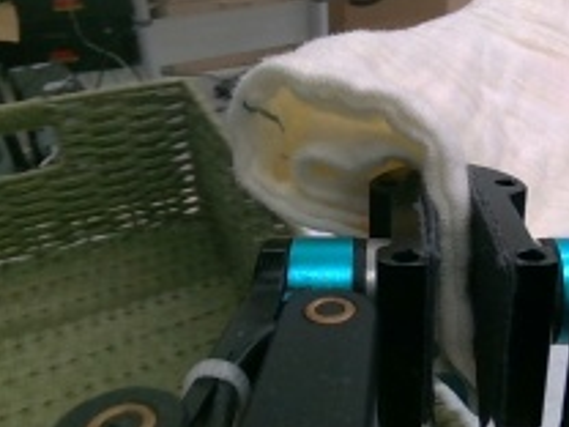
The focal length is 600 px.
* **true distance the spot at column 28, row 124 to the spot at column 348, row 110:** 0.348 metres
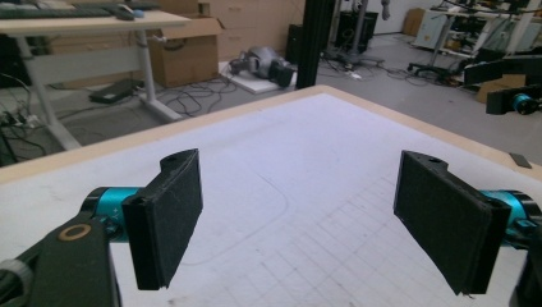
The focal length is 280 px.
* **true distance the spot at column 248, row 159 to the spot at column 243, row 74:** 2.348 metres
